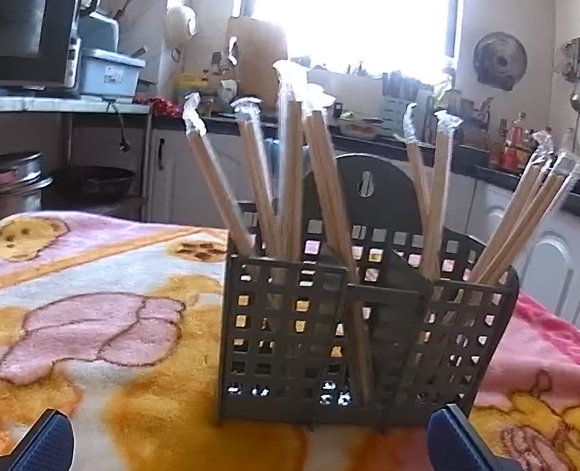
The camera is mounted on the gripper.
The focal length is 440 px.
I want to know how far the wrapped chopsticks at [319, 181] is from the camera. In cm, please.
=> Around 26.7 cm.
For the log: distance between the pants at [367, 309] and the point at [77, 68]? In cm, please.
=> Not in view.
